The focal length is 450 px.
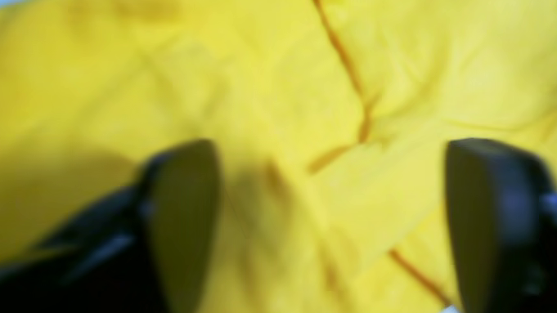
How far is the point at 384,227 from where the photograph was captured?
0.586 ft

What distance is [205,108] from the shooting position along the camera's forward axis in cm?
16.8

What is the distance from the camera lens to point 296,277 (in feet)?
0.534

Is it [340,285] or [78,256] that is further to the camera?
[340,285]

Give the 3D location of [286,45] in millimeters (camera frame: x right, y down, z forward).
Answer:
(4, -45, 183)

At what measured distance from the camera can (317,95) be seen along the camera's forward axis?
184 mm

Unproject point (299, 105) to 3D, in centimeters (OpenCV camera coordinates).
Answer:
(0.9, -2.0, 18.1)

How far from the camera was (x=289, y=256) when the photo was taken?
0.163m

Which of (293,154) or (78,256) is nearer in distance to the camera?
(78,256)

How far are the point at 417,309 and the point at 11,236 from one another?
153 millimetres

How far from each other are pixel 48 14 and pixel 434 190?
0.514 feet

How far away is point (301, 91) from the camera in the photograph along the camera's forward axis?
18.2 centimetres

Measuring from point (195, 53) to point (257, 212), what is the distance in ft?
0.207

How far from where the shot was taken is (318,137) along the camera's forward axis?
7.11 inches

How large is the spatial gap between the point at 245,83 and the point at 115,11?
0.163 feet

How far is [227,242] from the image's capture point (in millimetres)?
161

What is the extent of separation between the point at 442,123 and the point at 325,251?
0.079 m

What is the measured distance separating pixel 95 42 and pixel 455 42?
15.3cm

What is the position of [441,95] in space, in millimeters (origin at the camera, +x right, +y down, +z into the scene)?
(75, -28, 197)

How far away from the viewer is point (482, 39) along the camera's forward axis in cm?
21.0
